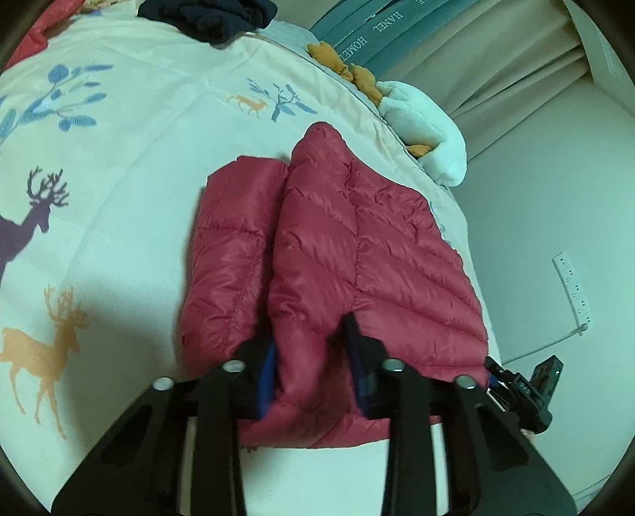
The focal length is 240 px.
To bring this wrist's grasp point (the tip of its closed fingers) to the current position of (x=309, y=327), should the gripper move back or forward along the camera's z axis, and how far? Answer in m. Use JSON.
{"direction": "back", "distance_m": 0.029}

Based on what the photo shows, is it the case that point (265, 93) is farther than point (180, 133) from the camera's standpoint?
Yes

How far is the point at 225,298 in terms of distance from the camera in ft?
0.338

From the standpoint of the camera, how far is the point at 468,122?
1.165m

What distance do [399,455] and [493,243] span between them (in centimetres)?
146.1

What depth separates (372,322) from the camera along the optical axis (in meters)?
0.121

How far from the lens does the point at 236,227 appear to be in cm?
12.3

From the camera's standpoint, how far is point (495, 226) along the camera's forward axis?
1133mm

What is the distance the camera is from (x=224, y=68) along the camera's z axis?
1.010 ft

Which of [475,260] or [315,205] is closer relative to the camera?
[315,205]

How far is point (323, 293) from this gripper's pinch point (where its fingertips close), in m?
0.028

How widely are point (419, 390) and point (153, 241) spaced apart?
0.158 metres

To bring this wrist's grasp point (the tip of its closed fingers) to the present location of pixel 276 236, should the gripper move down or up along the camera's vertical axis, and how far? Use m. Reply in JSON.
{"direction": "up", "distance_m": 0.047}

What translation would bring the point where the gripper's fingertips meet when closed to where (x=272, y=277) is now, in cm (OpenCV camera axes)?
(-2.2, -2.7, -1.2)

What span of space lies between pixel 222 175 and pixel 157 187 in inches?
2.23

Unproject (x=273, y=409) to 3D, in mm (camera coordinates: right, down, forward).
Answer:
(-17, 57, 80)

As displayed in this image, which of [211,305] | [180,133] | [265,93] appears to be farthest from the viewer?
[265,93]

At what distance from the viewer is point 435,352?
0.465 feet

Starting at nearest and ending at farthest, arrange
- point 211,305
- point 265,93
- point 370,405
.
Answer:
point 370,405 < point 211,305 < point 265,93

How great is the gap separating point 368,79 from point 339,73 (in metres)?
0.118

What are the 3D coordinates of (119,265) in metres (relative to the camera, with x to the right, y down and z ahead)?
(-0.114, 0.003, 0.107)

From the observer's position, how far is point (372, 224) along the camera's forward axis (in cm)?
16.5

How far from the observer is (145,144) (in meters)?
0.153

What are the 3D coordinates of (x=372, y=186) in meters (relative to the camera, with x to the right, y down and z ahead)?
(0.049, -0.066, 0.208)

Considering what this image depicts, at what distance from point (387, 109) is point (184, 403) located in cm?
88.1

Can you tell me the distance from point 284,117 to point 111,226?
327 mm

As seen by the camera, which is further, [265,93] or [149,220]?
[265,93]
